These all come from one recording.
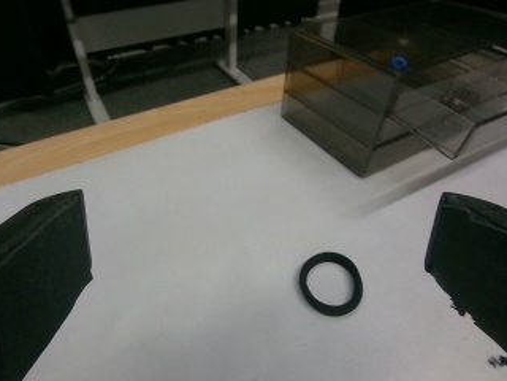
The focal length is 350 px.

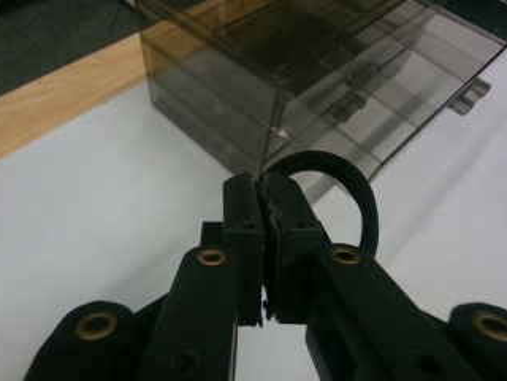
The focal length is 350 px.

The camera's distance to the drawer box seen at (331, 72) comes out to 228 millimetres.
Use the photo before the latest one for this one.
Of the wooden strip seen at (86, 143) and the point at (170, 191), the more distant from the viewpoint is the wooden strip seen at (86, 143).
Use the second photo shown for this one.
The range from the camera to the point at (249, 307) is 80 millimetres.
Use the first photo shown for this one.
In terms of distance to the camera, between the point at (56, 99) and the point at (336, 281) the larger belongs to the point at (56, 99).
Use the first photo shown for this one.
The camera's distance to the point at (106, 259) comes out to 263 millimetres.
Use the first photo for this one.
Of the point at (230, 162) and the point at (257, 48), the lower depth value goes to the point at (230, 162).
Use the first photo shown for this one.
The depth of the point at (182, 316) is 234 millimetres.
